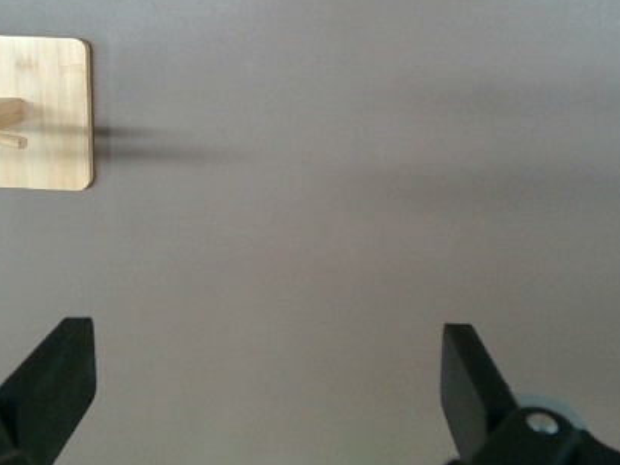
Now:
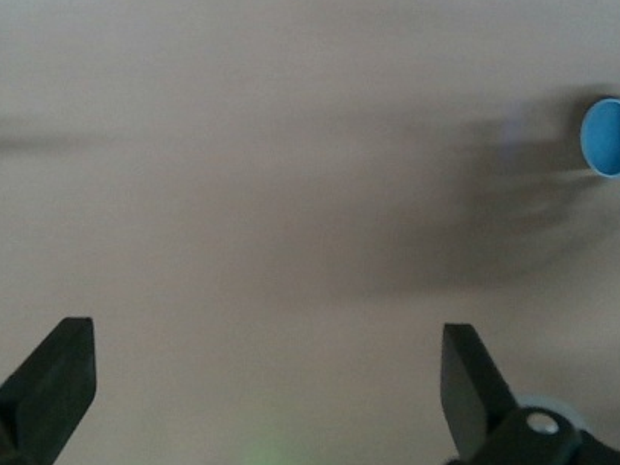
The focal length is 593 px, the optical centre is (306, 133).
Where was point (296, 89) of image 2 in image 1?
[409, 119]
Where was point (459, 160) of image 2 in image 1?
[560, 197]
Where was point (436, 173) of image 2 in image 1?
[537, 207]
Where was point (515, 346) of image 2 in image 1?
[614, 393]
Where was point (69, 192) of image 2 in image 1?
[202, 199]
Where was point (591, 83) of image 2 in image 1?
out of view
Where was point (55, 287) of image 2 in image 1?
[181, 284]
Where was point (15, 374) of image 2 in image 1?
on the gripper
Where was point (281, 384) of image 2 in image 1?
[376, 403]
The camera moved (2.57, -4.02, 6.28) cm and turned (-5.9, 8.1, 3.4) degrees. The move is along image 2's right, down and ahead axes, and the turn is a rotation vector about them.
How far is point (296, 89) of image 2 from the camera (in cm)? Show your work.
In image 1: (409, 119)
Lens distortion: small
Corrected for the turn = (409, 119) rotated by (5.9, -8.1, -3.4) degrees = (322, 55)
Disparity in y = 55 − 89 = -34 px
Pixels from centre = 55 − 133 = -78 px
Depth = (focal length × move down − pixels from centre × move ahead) ÷ disparity = (593 × (-4.02) − (-78) × 6.28) ÷ (-34) = (-2383.86 − (-489.84)) ÷ (-34) = -1894.02 ÷ (-34) = 55.7 cm
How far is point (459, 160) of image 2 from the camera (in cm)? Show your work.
In image 1: (560, 197)
Lens distortion: small
Corrected for the turn = (560, 197) rotated by (5.9, -8.1, -3.4) degrees = (466, 122)
Disparity in y = 122 − 160 = -38 px
Pixels from centre = 122 − 133 = -11 px
Depth = (focal length × move down − pixels from centre × move ahead) ÷ disparity = (593 × (-4.02) − (-11) × 6.28) ÷ (-38) = (-2383.86 − (-69.08)) ÷ (-38) = -2314.78 ÷ (-38) = 60.9 cm
